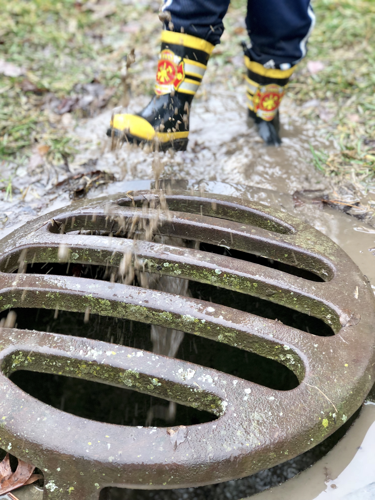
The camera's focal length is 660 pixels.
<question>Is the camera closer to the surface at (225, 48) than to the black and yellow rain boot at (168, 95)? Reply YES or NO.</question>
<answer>NO</answer>
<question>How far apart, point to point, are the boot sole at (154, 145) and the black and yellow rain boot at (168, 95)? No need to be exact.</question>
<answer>roughly 9 cm</answer>
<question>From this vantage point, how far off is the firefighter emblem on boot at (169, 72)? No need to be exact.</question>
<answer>roughly 115 cm</answer>
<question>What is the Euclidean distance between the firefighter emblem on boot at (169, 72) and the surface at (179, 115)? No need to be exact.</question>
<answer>roughly 7 cm</answer>
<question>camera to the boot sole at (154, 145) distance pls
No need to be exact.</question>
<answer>roughly 118 cm</answer>
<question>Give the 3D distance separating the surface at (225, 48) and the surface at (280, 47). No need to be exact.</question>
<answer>roughly 51 cm</answer>
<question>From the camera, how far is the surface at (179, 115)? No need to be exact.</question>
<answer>roughly 117 cm</answer>
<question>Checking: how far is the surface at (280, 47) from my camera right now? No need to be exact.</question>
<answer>roughly 123 cm</answer>
